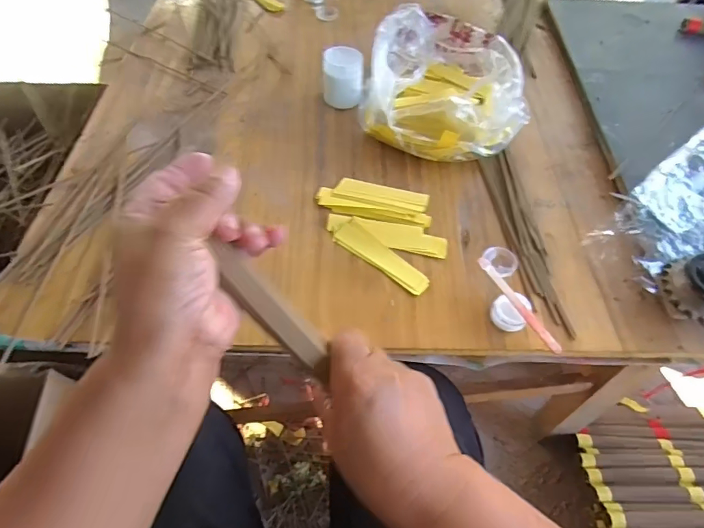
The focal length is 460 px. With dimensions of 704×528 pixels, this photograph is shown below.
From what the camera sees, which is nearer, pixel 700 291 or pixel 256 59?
pixel 700 291

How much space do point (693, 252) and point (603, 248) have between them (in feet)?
0.30

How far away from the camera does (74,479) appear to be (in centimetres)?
22.0

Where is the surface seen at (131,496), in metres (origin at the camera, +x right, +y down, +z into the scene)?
(-0.110, 0.116, 0.235)

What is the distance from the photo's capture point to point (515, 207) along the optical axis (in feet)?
1.84

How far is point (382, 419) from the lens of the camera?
0.25m

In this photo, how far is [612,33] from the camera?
770 millimetres

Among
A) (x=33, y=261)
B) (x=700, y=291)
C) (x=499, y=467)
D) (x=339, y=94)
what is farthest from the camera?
(x=499, y=467)

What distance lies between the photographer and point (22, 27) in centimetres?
147.7

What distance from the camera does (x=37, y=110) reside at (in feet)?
2.38

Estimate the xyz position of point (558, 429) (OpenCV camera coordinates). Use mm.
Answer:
(339, 271, 741)

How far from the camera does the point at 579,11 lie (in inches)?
32.41

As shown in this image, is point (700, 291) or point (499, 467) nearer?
point (700, 291)

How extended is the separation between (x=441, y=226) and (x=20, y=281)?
0.46 meters

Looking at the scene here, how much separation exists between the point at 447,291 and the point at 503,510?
0.28m

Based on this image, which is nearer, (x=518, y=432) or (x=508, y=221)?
(x=508, y=221)

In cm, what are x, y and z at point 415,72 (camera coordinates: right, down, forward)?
(9.3, -28.0, 66.7)

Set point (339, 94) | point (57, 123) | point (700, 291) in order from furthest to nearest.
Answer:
point (57, 123)
point (339, 94)
point (700, 291)

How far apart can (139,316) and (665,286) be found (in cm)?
50.3

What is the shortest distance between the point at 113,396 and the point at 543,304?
0.42m

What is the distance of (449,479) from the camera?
24.0 centimetres

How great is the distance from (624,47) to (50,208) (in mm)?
879

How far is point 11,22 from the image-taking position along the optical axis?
1493 mm
